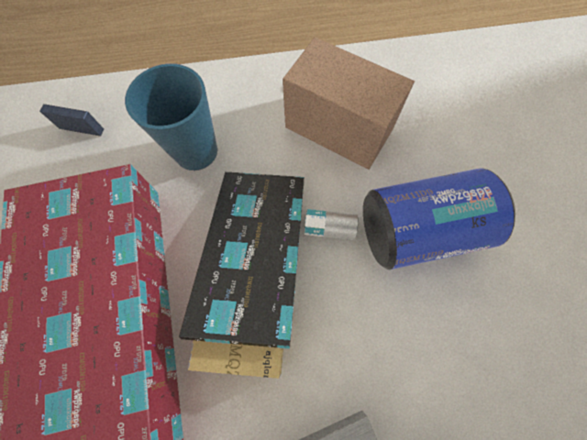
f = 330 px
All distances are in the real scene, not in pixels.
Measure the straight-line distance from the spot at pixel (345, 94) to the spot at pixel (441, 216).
approximately 13.8 centimetres

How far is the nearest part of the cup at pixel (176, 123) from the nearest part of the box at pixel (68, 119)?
approximately 8.5 centimetres

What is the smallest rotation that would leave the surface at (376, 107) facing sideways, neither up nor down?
approximately 90 degrees

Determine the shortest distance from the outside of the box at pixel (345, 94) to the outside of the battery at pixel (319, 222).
approximately 6.0 centimetres

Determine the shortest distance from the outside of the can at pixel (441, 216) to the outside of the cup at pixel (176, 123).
approximately 16.3 centimetres

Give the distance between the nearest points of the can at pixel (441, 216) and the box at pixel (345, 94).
approximately 4.1 centimetres

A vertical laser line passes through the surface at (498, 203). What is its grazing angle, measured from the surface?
approximately 77 degrees

